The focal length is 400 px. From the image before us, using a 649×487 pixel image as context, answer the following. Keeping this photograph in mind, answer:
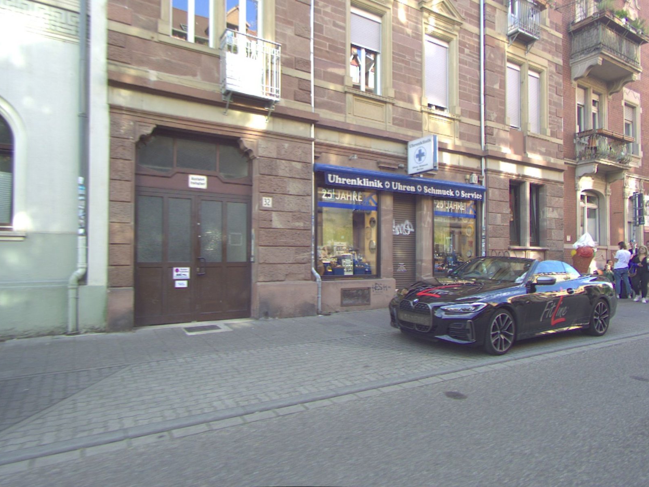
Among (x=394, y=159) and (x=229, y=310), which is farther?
(x=394, y=159)

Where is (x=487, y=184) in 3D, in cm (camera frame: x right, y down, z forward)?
(475, -167, 1199)

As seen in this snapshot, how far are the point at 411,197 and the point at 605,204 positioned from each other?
10.1 meters

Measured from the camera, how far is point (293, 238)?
844 cm

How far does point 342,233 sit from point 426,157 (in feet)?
8.81

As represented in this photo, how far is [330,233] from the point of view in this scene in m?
9.93

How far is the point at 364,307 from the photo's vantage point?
9.48m

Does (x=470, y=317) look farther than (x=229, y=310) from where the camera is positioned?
No

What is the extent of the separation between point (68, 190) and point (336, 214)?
5.85m

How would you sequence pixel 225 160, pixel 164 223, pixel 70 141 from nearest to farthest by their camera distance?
pixel 70 141 → pixel 164 223 → pixel 225 160

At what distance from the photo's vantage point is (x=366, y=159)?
9.81 metres

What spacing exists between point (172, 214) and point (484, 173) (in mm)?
8945

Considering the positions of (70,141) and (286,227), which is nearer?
(70,141)

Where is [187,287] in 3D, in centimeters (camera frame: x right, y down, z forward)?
(-259, 79, 742)

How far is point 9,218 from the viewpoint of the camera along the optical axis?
6041 millimetres

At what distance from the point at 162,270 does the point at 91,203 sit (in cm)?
164

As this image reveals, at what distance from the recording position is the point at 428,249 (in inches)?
428

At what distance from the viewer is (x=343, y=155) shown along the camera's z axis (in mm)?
9391

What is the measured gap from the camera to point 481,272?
8.12 meters

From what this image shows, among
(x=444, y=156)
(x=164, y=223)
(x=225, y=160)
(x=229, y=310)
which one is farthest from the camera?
(x=444, y=156)

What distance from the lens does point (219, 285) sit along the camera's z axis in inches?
307

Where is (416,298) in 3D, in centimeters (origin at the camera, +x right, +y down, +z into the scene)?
(137, 78, 604)

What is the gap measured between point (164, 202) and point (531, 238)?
11.8m
